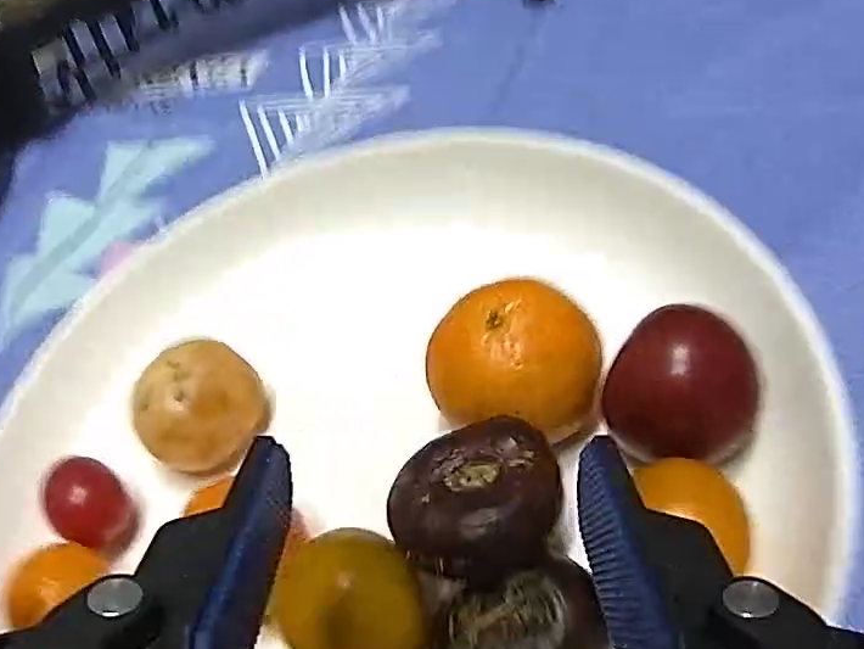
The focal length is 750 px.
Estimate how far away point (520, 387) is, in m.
0.181
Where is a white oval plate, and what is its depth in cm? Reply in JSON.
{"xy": [326, 268], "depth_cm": 27.3}
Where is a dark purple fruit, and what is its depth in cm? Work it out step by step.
Position in the image: (476, 504)
Edges: (393, 535), (558, 472)
Size in pixels = √((558 − 393)² + (535 − 472)²) = 177 px
Physical size ≈ 4.0 cm
Distance = focal length × physical size ÷ size in pixels = 750 × 4.0 ÷ 177 = 16.9 cm
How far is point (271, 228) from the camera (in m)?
0.278
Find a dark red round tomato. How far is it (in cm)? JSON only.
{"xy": [90, 510], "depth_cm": 19.8}
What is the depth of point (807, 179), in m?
0.256
